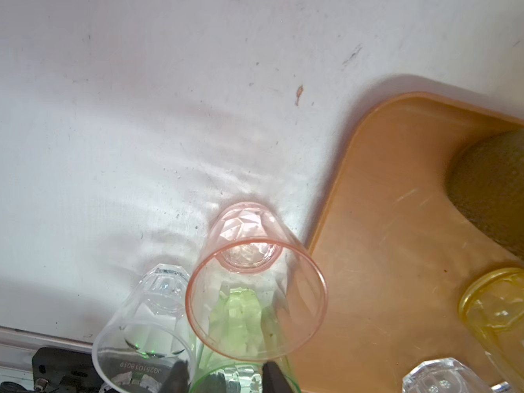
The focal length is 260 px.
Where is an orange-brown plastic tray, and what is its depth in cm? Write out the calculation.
Location: (399, 251)
Edge pixels: (312, 240), (486, 272)
Size in the image = √((486 − 312)² + (272 − 240)²) = 177 px
Real size ≈ 14.5 cm
Depth = focal length × real size ÷ size in the image = 260 × 14.5 ÷ 177 = 21.3 cm
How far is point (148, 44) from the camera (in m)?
0.159
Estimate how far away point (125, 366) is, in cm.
19.1
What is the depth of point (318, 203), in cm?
19.5
